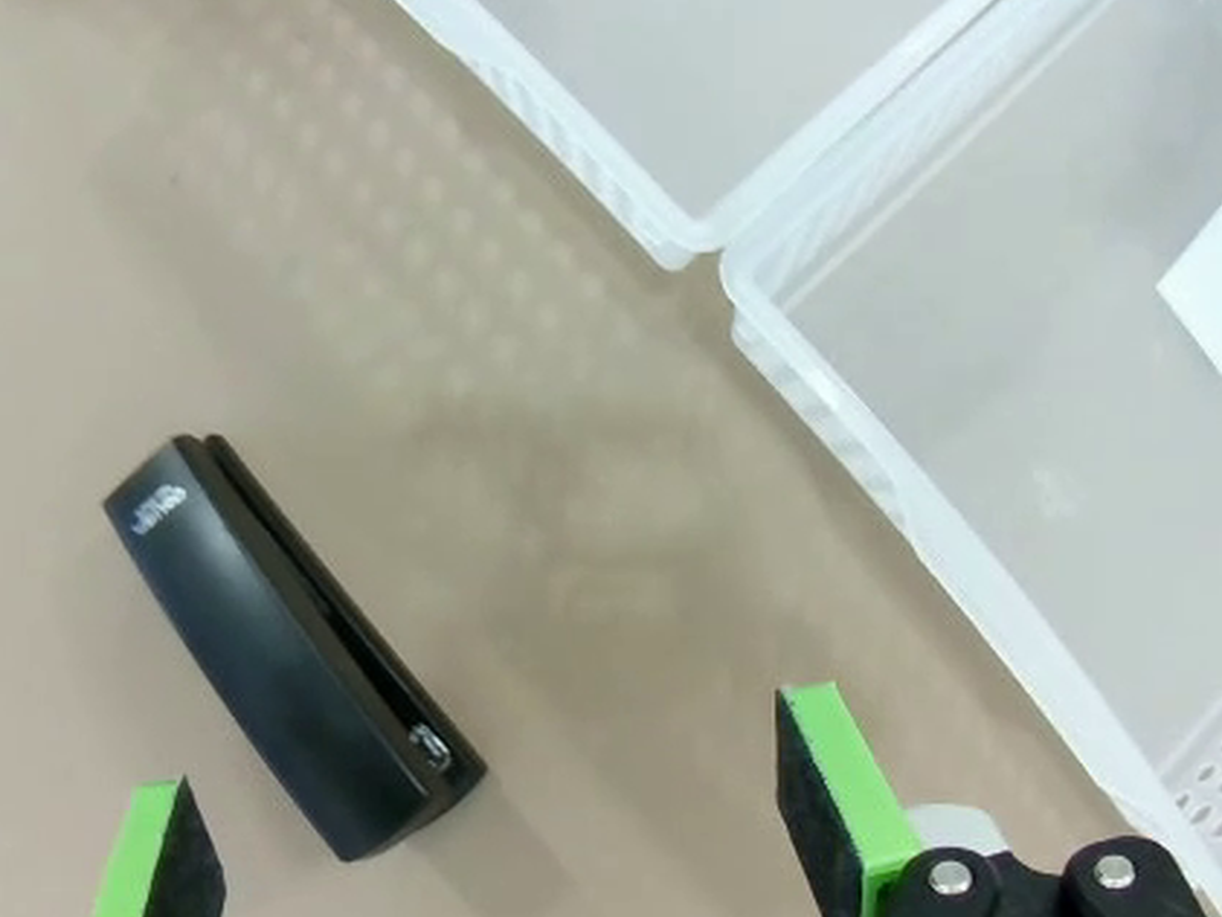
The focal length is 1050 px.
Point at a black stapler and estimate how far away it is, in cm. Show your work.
Position in the image: (294, 686)
Opposite edges: (137, 469), (424, 826)
Size in pixels = sqrt((424 - 137)^2 + (826 - 469)^2) = 458 px
Actual size ≈ 11.2 cm
Distance = focal length * actual size / size in pixels = 1050 * 11.2 / 458 = 25.7 cm
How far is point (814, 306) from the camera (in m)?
0.27
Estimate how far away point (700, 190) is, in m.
0.28
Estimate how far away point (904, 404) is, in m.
0.27
